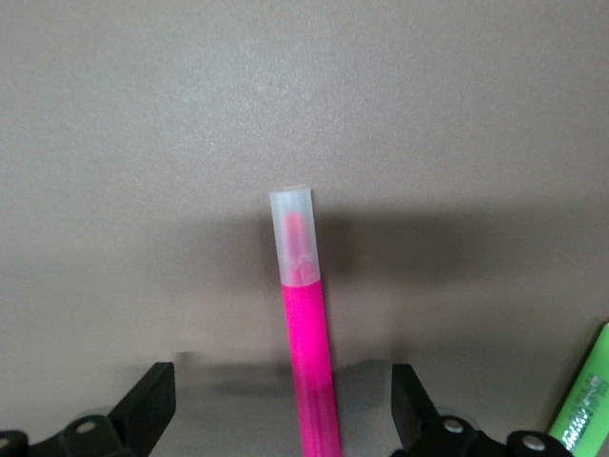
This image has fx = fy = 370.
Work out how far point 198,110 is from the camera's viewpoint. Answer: ~0.138 metres
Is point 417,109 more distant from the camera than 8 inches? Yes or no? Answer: no
